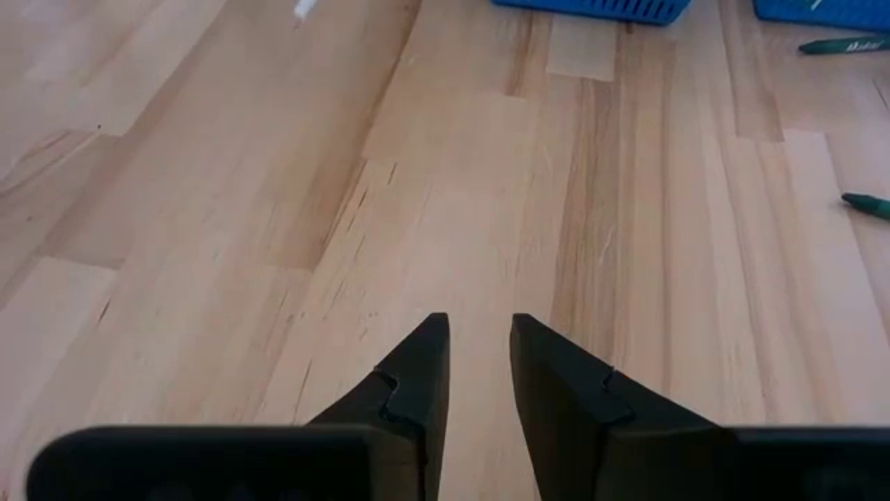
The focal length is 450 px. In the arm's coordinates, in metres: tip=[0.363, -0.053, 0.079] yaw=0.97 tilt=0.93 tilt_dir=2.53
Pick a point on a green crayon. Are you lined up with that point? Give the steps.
Green crayon: pixel (867, 203)
Going straight down, the gripper lands at: (464, 414)
Error right in the picture ≈ 0.204 m
Error up in the picture ≈ 0.100 m
Picture right, in the arm's axes = (cos(yaw), sin(yaw)) = (cos(0.97), sin(0.97)) = (0.565, 0.825)
Picture up, in the arm's axes = (-sin(yaw), cos(yaw)) = (-0.825, 0.565)
Move = error right × picture right + error up × picture up = 0.204 × (0.565, 0.825) + 0.100 × (-0.825, 0.565) = (0.033, 0.225) m
Goal = tip + move = (0.363, -0.053) + (0.033, 0.225) = (0.396, 0.172) m
Length of the move = √(0.033² + 0.225²) = 0.227 m
Lined up (within 0.02 m)? 0.227 ≥ 0.02, so no
